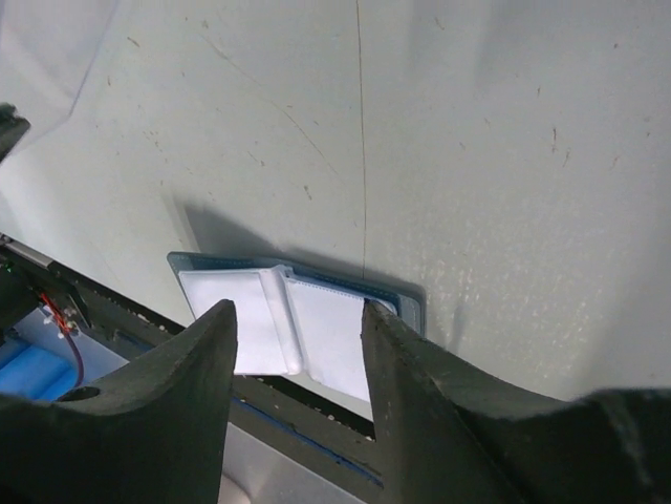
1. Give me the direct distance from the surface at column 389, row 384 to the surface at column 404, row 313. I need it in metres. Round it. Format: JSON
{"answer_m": 0.13}
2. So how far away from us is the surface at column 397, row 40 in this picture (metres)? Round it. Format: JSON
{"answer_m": 0.15}
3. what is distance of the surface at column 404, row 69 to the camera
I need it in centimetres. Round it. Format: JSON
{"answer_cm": 16}
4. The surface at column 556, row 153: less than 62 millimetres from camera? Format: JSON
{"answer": false}
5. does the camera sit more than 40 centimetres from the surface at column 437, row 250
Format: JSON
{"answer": false}
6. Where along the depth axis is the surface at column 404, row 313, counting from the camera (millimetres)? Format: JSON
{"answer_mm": 225}
